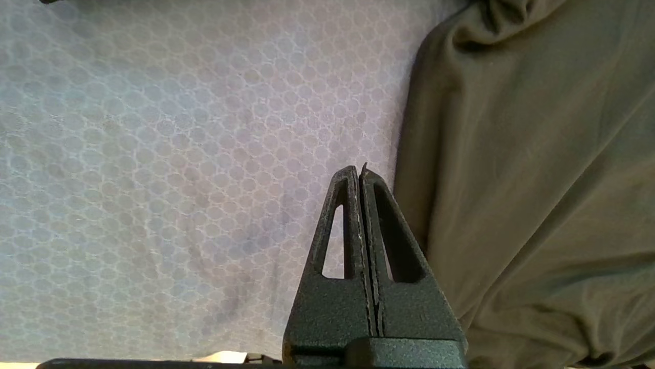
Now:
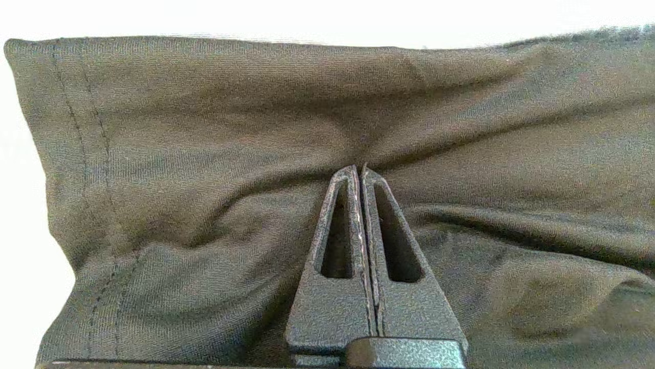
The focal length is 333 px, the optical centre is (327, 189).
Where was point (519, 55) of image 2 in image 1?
out of view
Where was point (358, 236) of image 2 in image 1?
moved
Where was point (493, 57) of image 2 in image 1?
out of view
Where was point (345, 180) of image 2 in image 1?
moved
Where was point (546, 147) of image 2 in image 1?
out of view
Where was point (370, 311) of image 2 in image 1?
moved
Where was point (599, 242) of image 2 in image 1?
out of view
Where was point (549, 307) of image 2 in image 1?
out of view
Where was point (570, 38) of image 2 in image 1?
out of view
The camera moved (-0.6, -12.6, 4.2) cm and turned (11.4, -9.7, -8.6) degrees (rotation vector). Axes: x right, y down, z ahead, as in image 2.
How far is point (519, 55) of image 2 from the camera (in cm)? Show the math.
Same point in image 1: out of view, so can't triangulate
Estimated depth ≈ 13.5 cm
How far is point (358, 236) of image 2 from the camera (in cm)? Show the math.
Same point in image 1: it moved, so can't triangulate
Estimated depth ≈ 9.4 cm
